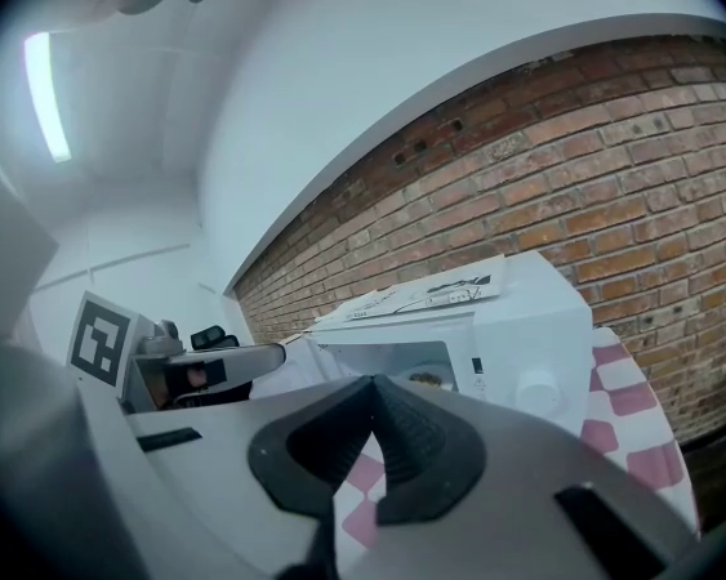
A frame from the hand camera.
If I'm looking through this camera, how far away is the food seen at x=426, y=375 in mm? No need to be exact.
421

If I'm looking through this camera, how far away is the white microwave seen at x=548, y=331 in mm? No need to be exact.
109

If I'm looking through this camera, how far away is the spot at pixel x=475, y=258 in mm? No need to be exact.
474

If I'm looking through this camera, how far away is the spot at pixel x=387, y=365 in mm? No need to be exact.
546

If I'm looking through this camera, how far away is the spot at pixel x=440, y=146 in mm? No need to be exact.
435

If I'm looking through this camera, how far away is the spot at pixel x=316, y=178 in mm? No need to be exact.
592

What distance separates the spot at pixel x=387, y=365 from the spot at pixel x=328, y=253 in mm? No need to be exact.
540

